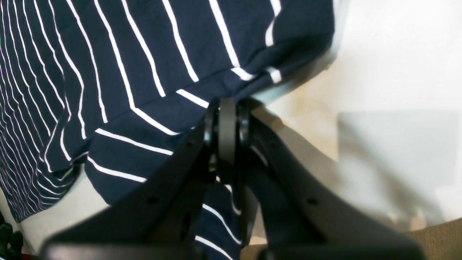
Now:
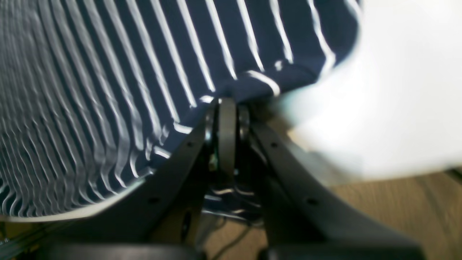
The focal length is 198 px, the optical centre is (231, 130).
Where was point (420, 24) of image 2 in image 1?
out of view
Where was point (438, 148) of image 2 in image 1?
out of view
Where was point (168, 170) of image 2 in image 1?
on the gripper
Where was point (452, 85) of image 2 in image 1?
out of view
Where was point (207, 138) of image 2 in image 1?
on the gripper
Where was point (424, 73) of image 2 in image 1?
out of view
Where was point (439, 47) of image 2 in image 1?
out of view
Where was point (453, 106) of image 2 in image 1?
out of view
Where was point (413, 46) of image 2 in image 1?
out of view
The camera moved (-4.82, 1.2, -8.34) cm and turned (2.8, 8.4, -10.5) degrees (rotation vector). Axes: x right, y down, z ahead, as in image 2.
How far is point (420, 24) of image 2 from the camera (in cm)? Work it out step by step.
Same point in image 1: out of view, so can't triangulate
Estimated depth ~ 14.4 cm
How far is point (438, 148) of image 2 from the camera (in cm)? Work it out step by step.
Same point in image 1: out of view, so can't triangulate
Estimated depth ~ 15.3 cm
